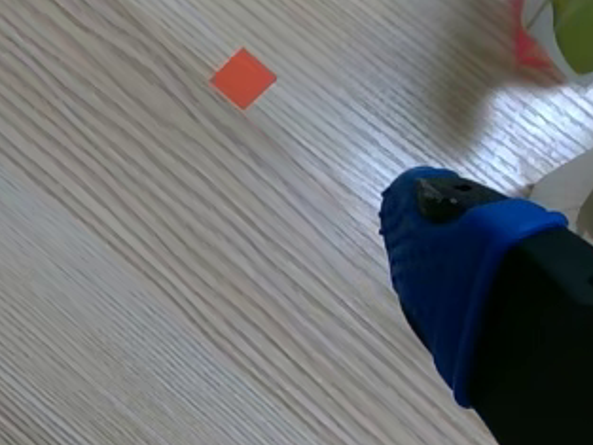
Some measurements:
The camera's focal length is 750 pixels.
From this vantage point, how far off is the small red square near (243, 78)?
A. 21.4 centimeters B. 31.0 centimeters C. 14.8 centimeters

B. 31.0 centimeters

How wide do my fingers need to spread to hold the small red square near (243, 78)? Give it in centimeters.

1.9 centimeters

